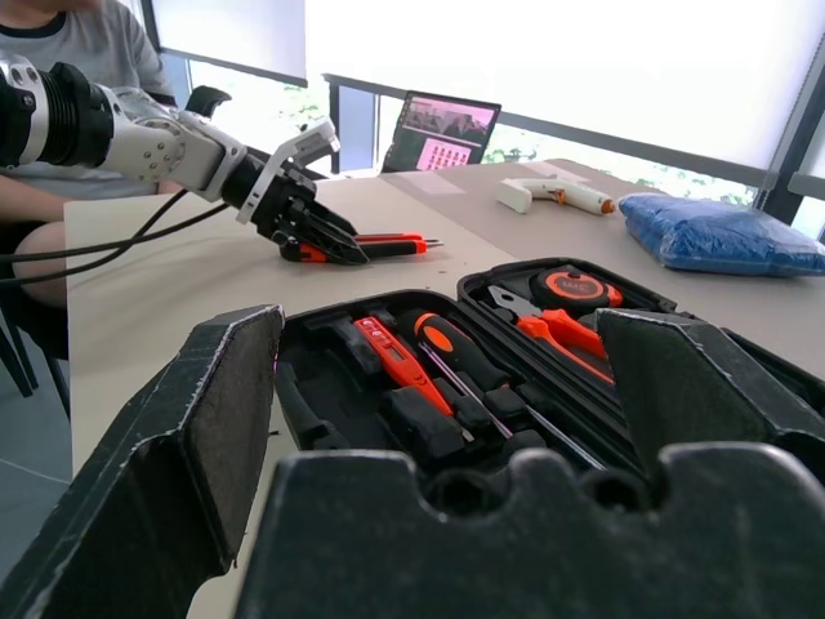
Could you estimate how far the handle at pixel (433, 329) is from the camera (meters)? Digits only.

0.340

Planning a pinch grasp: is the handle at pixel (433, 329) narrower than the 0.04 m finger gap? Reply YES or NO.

YES.

